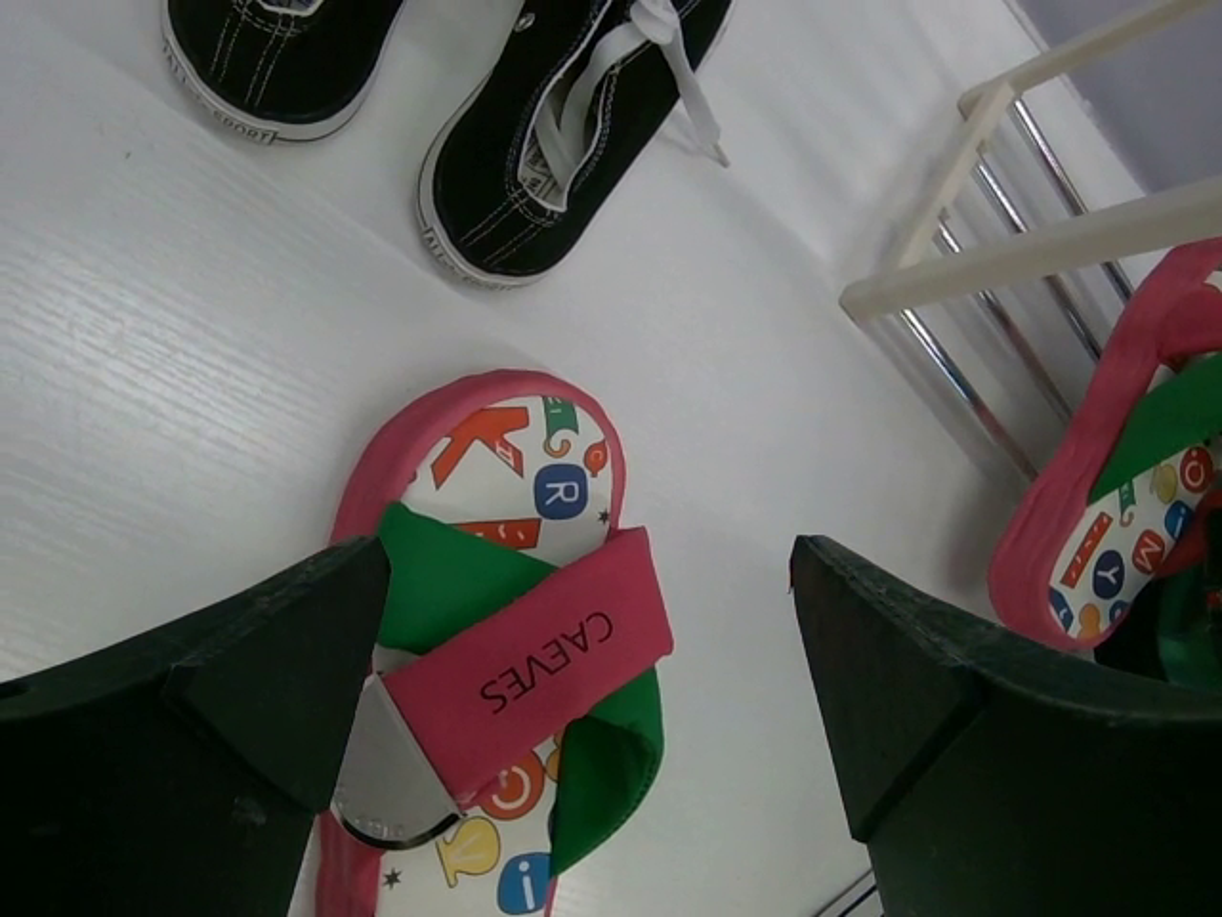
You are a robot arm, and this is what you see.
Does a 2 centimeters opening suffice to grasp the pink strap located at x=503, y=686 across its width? No
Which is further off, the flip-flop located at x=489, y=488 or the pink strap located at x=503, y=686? The flip-flop
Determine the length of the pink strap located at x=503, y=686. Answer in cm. 9.0 centimeters
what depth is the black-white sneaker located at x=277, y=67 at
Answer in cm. 22.9 centimeters
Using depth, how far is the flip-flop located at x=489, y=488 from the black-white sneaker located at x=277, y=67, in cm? 14.9 centimeters
